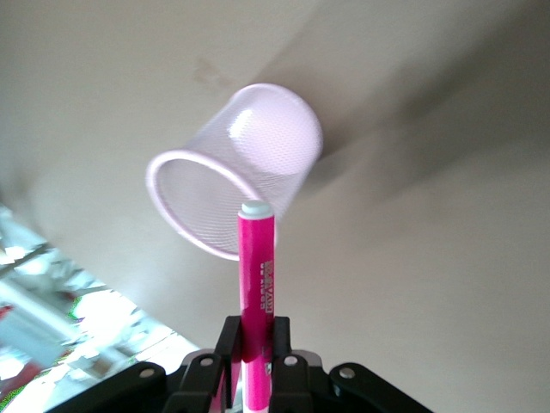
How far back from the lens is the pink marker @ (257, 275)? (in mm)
Roughly 136 mm.
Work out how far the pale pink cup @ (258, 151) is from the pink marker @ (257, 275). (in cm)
Roughly 11.5 cm.
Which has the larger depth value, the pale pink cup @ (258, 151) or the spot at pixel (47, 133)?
The spot at pixel (47, 133).
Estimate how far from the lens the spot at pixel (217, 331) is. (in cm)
Roughly 68.8 cm.
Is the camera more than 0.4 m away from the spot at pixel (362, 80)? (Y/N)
N.
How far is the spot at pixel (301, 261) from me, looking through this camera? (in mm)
Roughly 381 mm.
